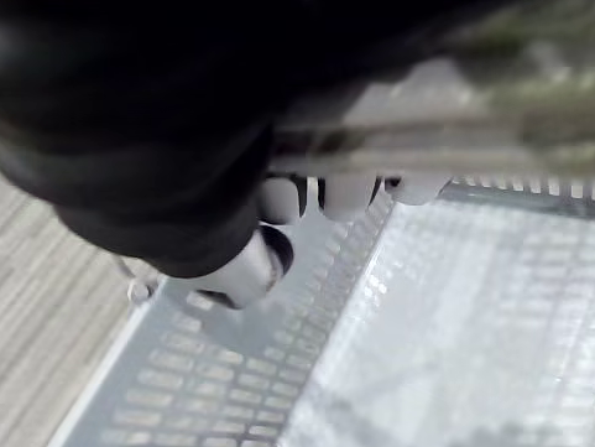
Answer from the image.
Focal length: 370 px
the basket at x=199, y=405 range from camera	28.3 cm
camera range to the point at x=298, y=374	35.8 cm
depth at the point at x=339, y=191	10.8 cm
